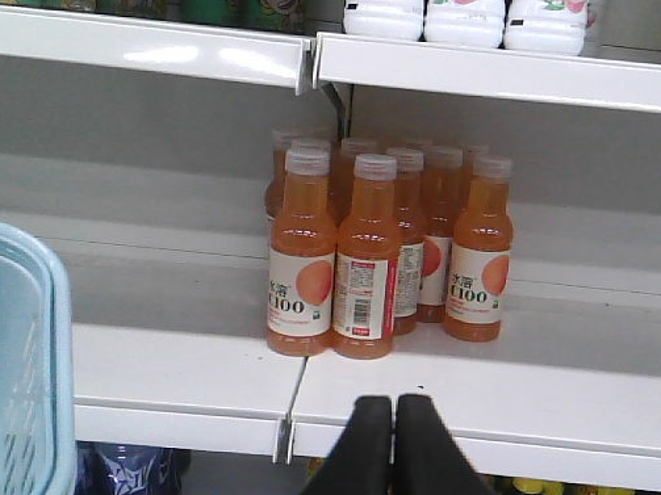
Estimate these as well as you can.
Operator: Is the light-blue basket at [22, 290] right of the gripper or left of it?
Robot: left
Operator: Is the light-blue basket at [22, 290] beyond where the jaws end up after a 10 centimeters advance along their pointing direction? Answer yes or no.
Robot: yes
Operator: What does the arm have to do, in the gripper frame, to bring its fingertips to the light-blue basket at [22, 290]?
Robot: left 16.6 centimeters; down 4.0 centimeters; forward 17.6 centimeters
